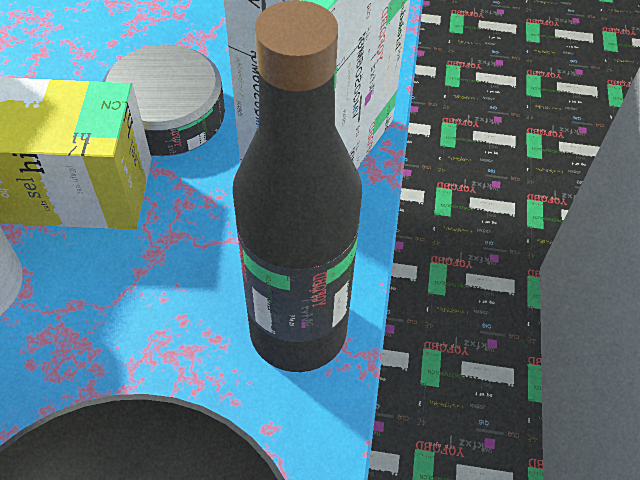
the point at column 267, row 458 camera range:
15 inches.
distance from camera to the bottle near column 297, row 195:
12 inches.
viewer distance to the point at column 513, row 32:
79 inches.
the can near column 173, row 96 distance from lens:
20 inches.
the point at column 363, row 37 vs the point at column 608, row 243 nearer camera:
The point at column 363, row 37.
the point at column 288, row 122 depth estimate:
11 inches.
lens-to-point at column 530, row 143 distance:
70 inches.
